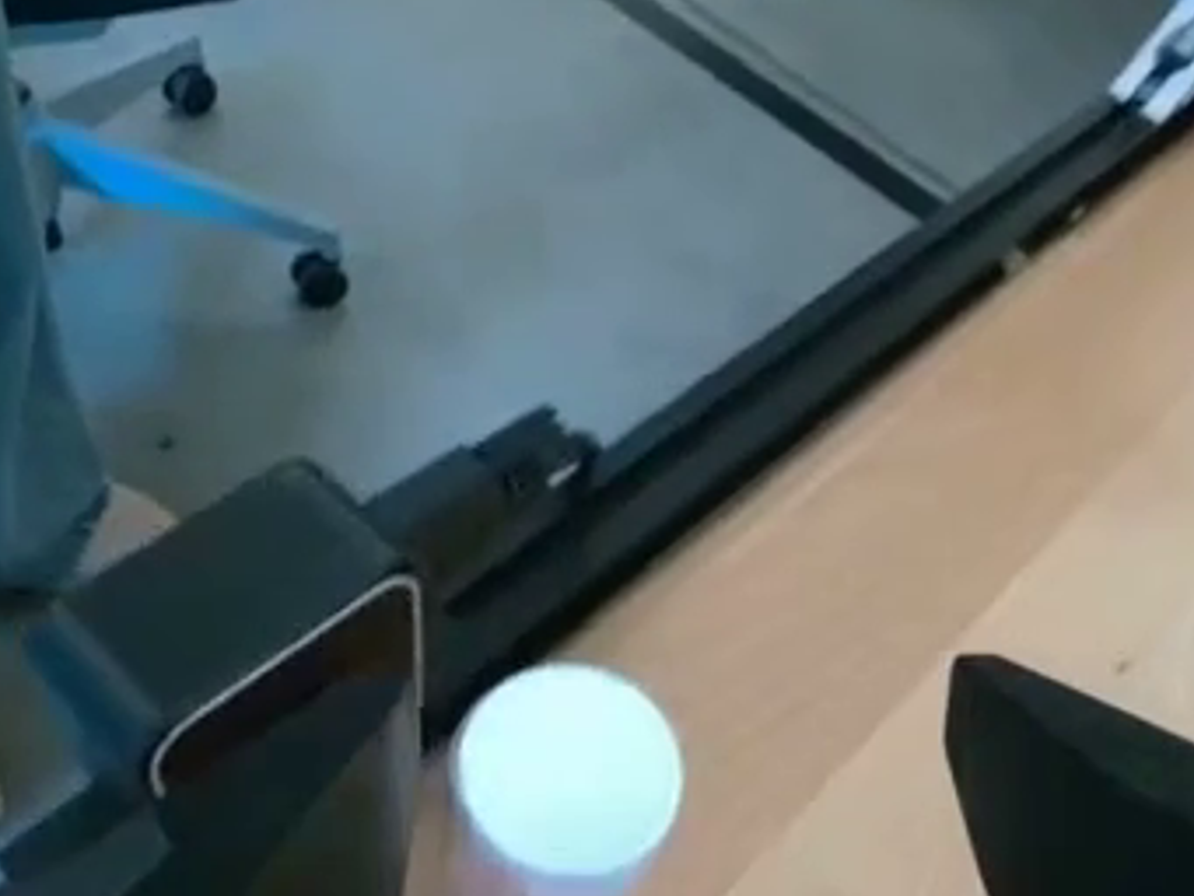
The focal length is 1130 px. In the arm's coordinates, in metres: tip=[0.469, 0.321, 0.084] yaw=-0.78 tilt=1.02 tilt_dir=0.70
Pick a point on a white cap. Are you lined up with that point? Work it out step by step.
White cap: at (568, 750)
Going straight down, the gripper lands at: (648, 811)
Gap right in the picture: about -0.009 m
Gap up in the picture: about 0.006 m
Picture right, in the arm's axes = (cos(yaw), sin(yaw)) = (cos(-0.78), sin(-0.78)) = (0.711, -0.703)
Picture up, in the arm's axes = (-sin(yaw), cos(yaw)) = (0.703, 0.711)
Move = gap right * picture right + gap up * picture up = -0.009 * (0.711, -0.703) + 0.006 * (0.703, 0.711) = (-0.002, 0.011) m
New position = tip + move = (0.469, 0.321) + (-0.002, 0.011) = (0.467, 0.332) m
Length of the move = sqrt((-0.002)^2 + 0.011^2) = 0.011 m
Lined up (within 0.02 m)? 0.011 < 0.02, so yes
